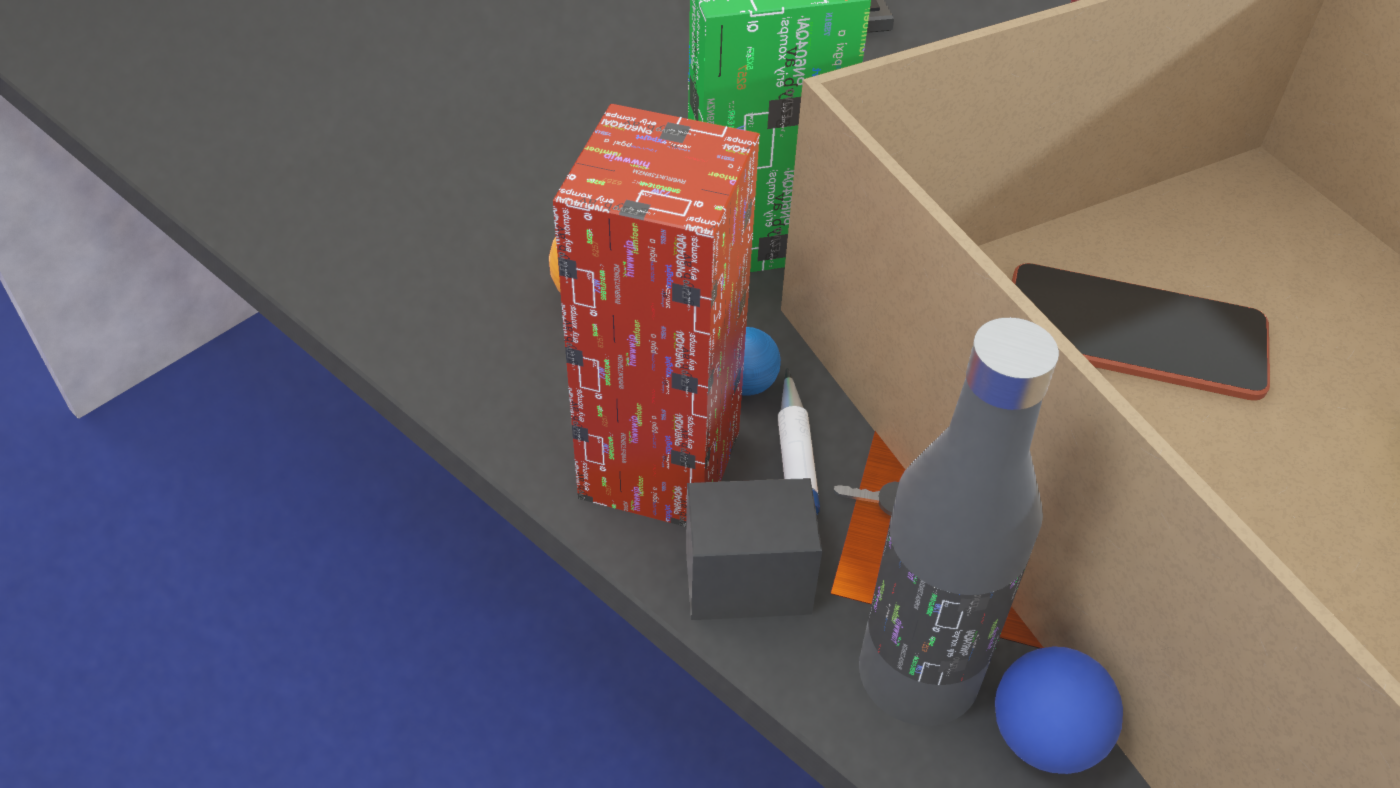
Along the viewing direction, how far away is the bottle at x=960, y=535 (millimeters)? Digits only.

499

Need depth of the marker at x=796, y=438 from the camera. Report lengths in millimeters. Digits only.

702

Farther one, the spot at pixel x=887, y=410 or the ball at x=1059, y=710?

spot at pixel x=887, y=410

Distance to the spot at pixel x=941, y=202 exceeds distance to the spot at pixel x=1260, y=765 by how much (millimeters)? Digits only.

274

